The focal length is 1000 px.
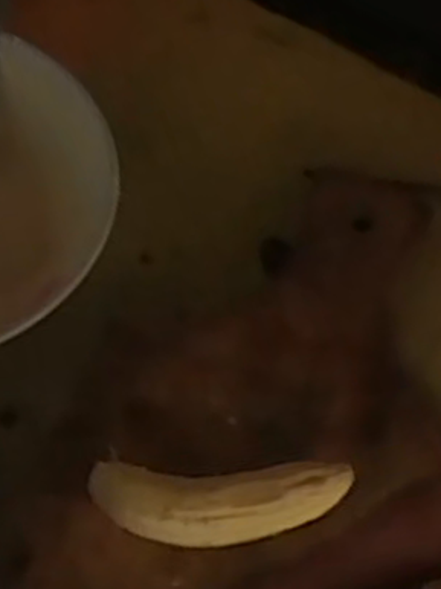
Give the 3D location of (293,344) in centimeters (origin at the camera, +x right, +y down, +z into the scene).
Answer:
(2.9, 2.0, 40.7)

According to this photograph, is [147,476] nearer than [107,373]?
Yes

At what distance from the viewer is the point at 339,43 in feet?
1.71

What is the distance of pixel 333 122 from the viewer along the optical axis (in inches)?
19.32

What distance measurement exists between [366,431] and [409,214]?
0.371 ft

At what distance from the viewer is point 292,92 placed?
19.84 inches

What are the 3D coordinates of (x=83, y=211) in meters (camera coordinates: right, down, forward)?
(-0.053, -0.032, 0.389)

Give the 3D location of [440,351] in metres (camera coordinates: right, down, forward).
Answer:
(0.090, 0.024, 0.418)

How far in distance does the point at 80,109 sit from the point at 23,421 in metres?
0.13

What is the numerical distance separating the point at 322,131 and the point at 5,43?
0.16 meters

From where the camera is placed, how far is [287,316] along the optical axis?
1.364 ft

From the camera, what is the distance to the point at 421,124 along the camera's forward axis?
491mm

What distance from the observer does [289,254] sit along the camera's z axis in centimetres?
43.6

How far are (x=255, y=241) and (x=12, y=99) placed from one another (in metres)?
0.12

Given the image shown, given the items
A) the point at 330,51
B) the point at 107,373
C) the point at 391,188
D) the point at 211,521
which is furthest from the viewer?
the point at 330,51

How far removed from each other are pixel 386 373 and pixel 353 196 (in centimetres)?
9.3

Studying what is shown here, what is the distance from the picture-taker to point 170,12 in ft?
1.71

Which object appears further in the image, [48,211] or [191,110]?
[191,110]

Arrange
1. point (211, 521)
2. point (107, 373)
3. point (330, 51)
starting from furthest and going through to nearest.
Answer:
1. point (330, 51)
2. point (107, 373)
3. point (211, 521)

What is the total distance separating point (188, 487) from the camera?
1.151 ft

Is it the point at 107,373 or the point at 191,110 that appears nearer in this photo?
the point at 107,373

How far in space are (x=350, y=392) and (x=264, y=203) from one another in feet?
0.35

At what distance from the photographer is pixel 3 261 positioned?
39.7 centimetres
